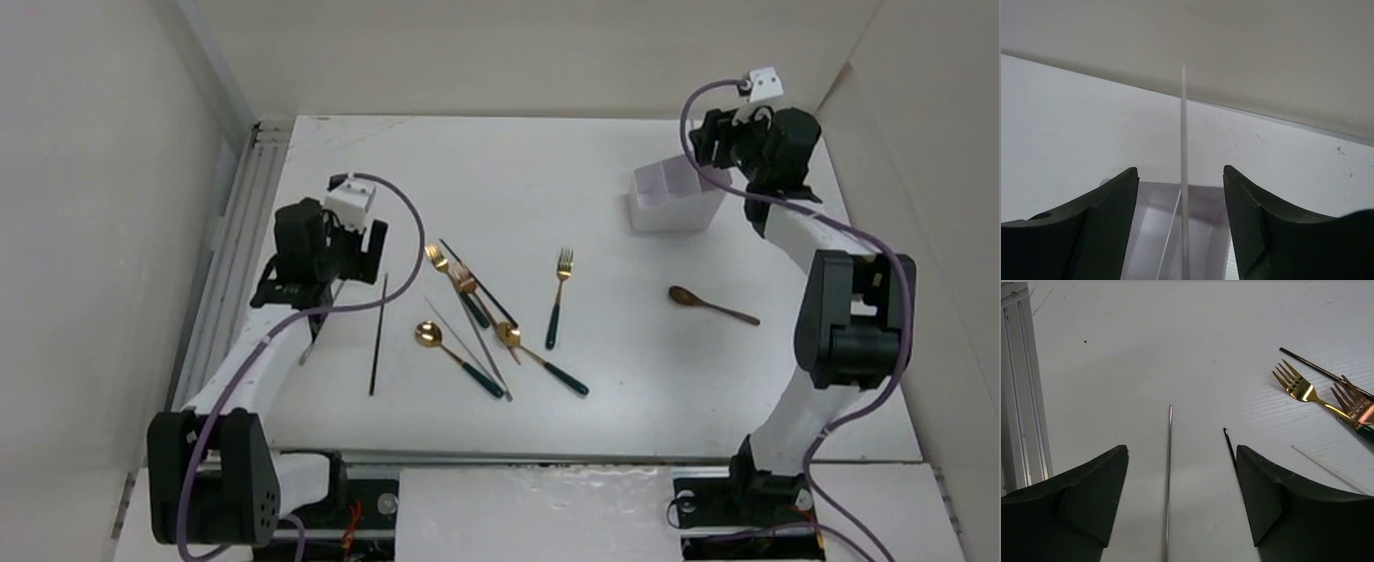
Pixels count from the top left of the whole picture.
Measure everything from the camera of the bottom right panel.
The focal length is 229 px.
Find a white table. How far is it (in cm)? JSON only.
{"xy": [1176, 340], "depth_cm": 29.8}
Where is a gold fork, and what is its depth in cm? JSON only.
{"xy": [1298, 387], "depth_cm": 25.4}
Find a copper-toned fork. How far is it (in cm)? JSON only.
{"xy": [1354, 401], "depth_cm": 24.1}
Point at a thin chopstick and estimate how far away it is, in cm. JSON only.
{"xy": [1169, 475], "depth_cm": 27.6}
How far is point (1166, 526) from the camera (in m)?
0.268
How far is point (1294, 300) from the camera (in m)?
0.274
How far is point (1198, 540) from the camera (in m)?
0.258
